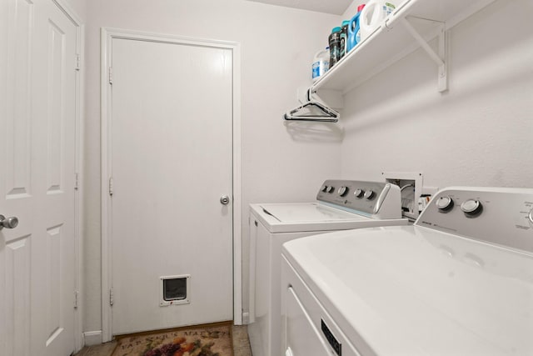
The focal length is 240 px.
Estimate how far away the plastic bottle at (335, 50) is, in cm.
162.2
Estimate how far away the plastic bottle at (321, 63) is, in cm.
183.8
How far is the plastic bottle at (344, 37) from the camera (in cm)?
155.9
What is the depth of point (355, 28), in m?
1.410
